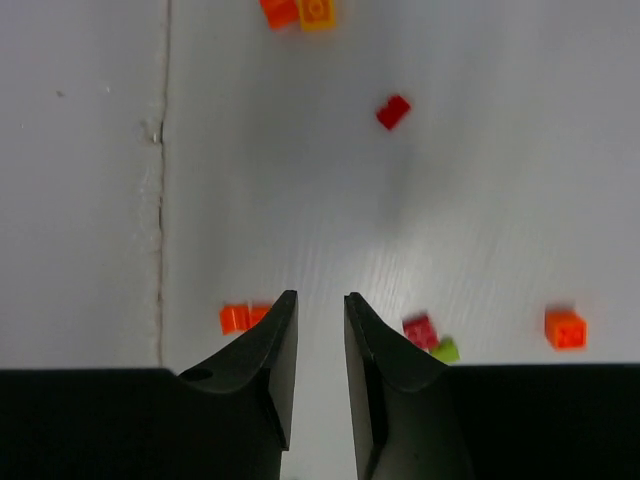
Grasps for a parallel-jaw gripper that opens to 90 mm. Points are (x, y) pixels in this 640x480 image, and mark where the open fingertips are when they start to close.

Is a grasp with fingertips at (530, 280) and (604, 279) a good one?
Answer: No

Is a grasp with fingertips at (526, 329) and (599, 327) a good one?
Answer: Yes

